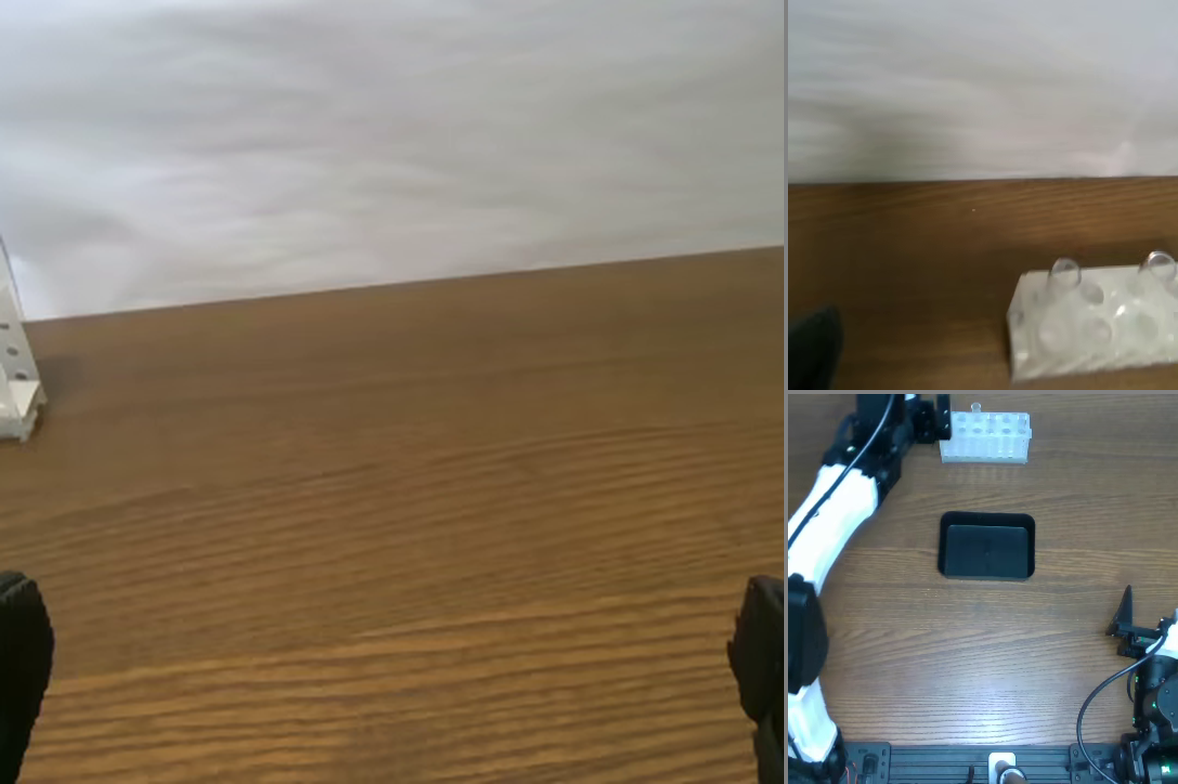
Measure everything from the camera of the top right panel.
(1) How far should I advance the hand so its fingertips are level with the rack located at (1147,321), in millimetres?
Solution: roughly 94 millimetres
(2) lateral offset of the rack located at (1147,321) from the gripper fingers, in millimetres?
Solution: right: 79 millimetres
